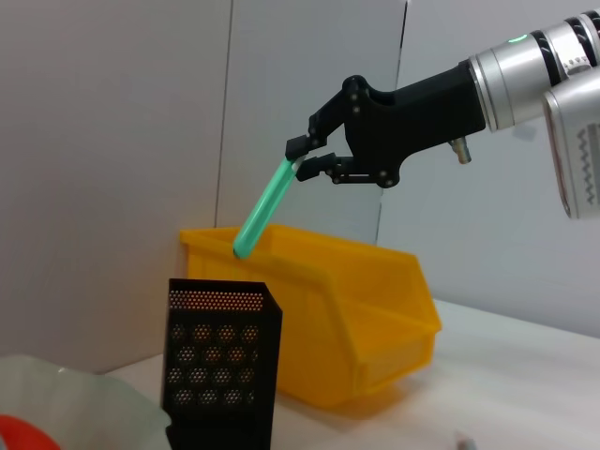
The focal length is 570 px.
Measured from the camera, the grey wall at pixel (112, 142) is 18.6 inches away.
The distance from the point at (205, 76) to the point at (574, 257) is 22.6 inches.
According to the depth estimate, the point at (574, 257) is 31.7 inches from the camera.
